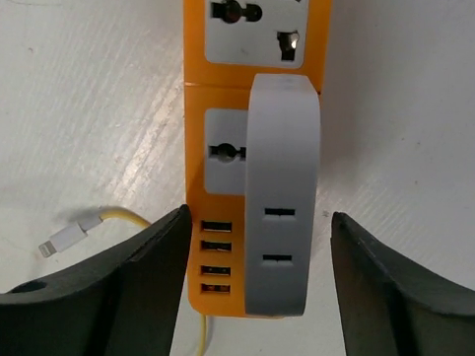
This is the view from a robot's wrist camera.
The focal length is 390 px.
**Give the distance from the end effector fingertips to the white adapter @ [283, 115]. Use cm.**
Looks like 7.1cm.

